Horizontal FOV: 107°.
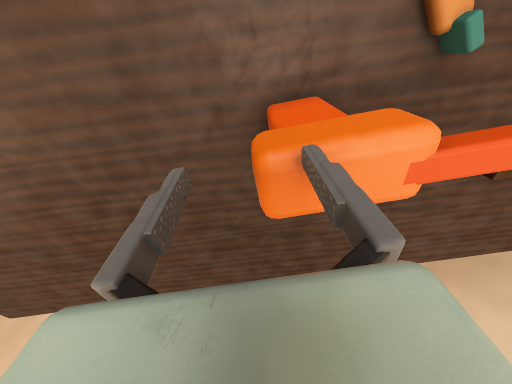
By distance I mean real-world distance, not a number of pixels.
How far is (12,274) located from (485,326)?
220.0 centimetres

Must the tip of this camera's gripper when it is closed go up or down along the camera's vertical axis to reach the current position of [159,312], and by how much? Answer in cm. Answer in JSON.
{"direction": "down", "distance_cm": 4.3}

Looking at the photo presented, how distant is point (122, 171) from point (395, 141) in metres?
0.347

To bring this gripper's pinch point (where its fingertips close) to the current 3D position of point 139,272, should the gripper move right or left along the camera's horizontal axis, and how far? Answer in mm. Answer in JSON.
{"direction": "left", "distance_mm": 39}

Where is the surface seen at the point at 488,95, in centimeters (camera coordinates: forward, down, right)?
(25.7, -13.1, 31.5)

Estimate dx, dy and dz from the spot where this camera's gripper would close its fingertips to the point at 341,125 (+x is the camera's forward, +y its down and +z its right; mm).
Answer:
(18, -35, 76)

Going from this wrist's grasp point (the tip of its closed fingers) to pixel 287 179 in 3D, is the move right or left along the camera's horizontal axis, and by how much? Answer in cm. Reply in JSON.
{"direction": "right", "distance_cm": 3.2}

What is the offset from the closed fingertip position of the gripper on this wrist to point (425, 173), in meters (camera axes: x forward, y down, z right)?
(0.011, 0.004, 0.138)

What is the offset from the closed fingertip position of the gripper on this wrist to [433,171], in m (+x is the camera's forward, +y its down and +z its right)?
(0.011, 0.002, 0.143)

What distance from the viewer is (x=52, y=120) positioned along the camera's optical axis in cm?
24.7

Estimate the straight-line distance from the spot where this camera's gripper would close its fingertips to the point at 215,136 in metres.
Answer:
0.159

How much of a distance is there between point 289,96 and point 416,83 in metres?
0.164

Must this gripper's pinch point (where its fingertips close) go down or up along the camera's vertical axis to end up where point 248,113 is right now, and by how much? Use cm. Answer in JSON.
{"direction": "up", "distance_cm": 8.8}

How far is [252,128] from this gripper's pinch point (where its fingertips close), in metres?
0.152

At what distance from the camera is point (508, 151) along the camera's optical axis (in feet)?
0.449

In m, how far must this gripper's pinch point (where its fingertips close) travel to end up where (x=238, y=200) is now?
0.214

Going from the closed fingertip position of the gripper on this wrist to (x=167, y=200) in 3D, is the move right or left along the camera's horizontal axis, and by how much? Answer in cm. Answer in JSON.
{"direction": "left", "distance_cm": 3.9}

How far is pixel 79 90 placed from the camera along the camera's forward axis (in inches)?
9.02

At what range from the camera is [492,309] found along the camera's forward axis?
122.5 cm

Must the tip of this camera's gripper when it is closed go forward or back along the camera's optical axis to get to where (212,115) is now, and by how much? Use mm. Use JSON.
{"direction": "forward", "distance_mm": 121}
